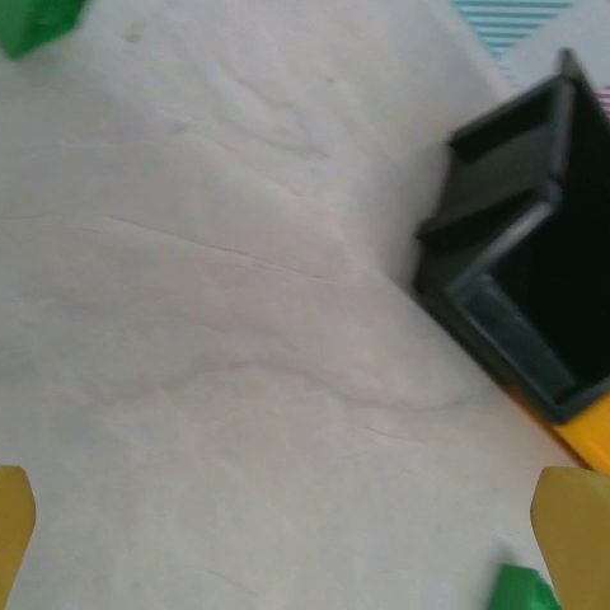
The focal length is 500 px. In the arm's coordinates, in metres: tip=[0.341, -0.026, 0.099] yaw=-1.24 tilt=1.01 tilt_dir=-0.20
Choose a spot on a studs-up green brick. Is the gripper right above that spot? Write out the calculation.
Studs-up green brick: pixel (24, 24)
Spot straight below the gripper: (116, 496)
Gap right in the image ≈ -0.053 m
Gap up in the image ≈ 0.137 m
Image right, in the arm's axes = (cos(yaw), sin(yaw)) = (cos(-1.24), sin(-1.24)) = (0.325, -0.946)
Image up, in the arm's axes = (-sin(yaw), cos(yaw)) = (0.946, 0.325)
Move = gap right * image right + gap up * image up = -0.053 * (0.325, -0.946) + 0.137 * (0.946, 0.325) = (0.112, 0.095) m
Goal = tip + move = (0.341, -0.026) + (0.112, 0.095) = (0.453, 0.069) m
Length of the move = sqrt(0.112^2 + 0.095^2) = 0.147 m
Lined up (within 0.02 m)? 0.147 >= 0.02, so no
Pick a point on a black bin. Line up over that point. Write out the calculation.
Black bin: pixel (535, 272)
Spot straight below the gripper: (116, 496)
Gap right in the image ≈ 0.278 m
Gap up in the image ≈ 0.144 m
Image right, in the arm's axes = (cos(yaw), sin(yaw)) = (cos(-1.24), sin(-1.24)) = (0.325, -0.946)
Image up, in the arm's axes = (-sin(yaw), cos(yaw)) = (0.946, 0.325)
Move = gap right * image right + gap up * image up = 0.278 * (0.325, -0.946) + 0.144 * (0.946, 0.325) = (0.227, -0.216) m
Goal = tip + move = (0.341, -0.026) + (0.227, -0.216) = (0.568, -0.242) m
Length of the move = sqrt(0.227^2 + (-0.216)^2) = 0.313 m
Lined up already (within 0.02 m)? 0.313 >= 0.02, so no
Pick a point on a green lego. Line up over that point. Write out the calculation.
Green lego: pixel (521, 590)
Spot straight below the gripper: (116, 496)
Gap right in the image ≈ 0.202 m
Gap up in the image ≈ -0.046 m
Image right, in the arm's axes = (cos(yaw), sin(yaw)) = (cos(-1.24), sin(-1.24)) = (0.325, -0.946)
Image up, in the arm's axes = (-sin(yaw), cos(yaw)) = (0.946, 0.325)
Move = gap right * image right + gap up * image up = 0.202 * (0.325, -0.946) + (-0.046) * (0.946, 0.325) = (0.022, -0.206) m
Goal = tip + move = (0.341, -0.026) + (0.022, -0.206) = (0.363, -0.232) m
Length of the move = sqrt(0.022^2 + (-0.206)^2) = 0.207 m
Lined up already (within 0.02 m)? 0.207 >= 0.02, so no
